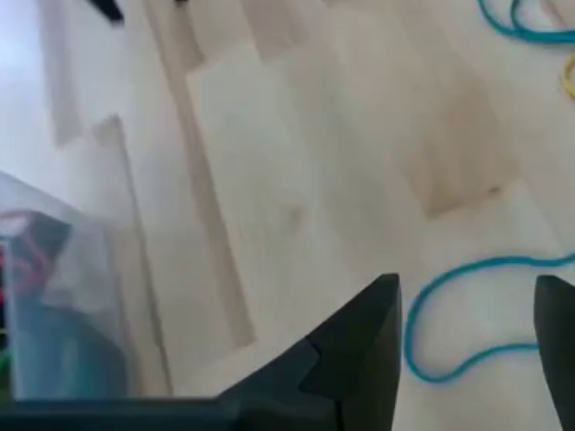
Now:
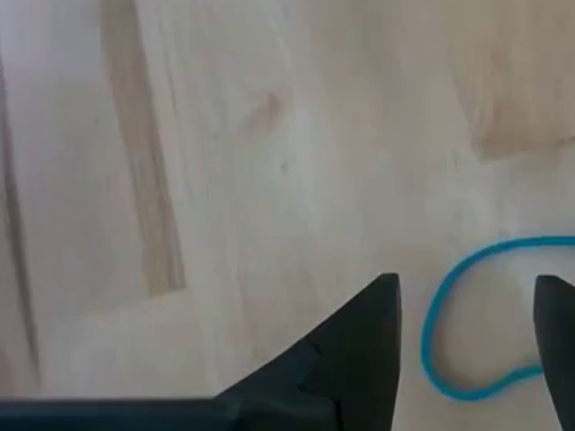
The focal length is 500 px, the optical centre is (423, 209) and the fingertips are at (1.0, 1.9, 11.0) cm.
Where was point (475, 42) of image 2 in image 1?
[414, 143]
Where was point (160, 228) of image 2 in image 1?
[238, 305]
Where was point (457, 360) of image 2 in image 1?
[428, 353]
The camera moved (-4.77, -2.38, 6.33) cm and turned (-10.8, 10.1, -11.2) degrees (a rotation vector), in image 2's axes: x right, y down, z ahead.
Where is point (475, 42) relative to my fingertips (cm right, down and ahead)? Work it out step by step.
In image 1: (414, 143)
Lens distortion: small
With the camera's turn undone = (414, 143) rotated by (10.8, -10.1, 11.2) degrees = (346, 32)
Disparity in x = 346 - 475 = -129 px
Pixels from centre = 346 - 423 = -77 px
Depth = (focal length × move right - pixels from centre × move ahead) / disparity = (500 × (-4.77) - (-77) × 6.33) / (-129) = (-2385 - (-487.41)) / (-129) = -1897.59 / (-129) = 14.7 cm
Right of the camera = (x - centre x) × depth / focal length = (475 - 423) × 14.7 / 500 = 1.5 cm
Down from the camera = (y - centre y) × depth / focal length = (42 - 209) × 14.7 / 500 = -4.9 cm
Offset = (right, down, depth) - fingertips = (1.5, -4.9, 14.7) - (1.0, 1.9, 11.0) = (0.5, -6.8, 3.7) cm
If I closed now, would that point be between the fingertips? no
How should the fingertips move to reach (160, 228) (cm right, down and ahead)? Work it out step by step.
In image 1: (238, 305)
Lens distortion: small
With the camera's turn undone = (238, 305) rotated by (10.8, -10.1, 11.2) degrees = (126, 165)
Disparity in y = 165 - 228 = -63 px
Pixels from centre = 165 - 209 = -44 px
Depth = (focal length × move down - pixels from centre × move ahead) / disparity = (500 × (-2.38) - (-44) × 6.33) / (-63) = (-1190 - (-278.52)) / (-63) = -911.48 / (-63) = 14.5 cm
Right of the camera = (x - centre x) × depth / focal length = (160 - 423) × 14.5 / 500 = -7.6 cm
Down from the camera = (y - centre y) × depth / focal length = (228 - 209) × 14.5 / 500 = 0.6 cm
Offset = (right, down, depth) - fingertips = (-7.6, 0.6, 14.5) - (1.0, 1.9, 11.0) = (-8.6, -1.3, 3.5) cm
If I closed now, would that point be between the fingertips? no
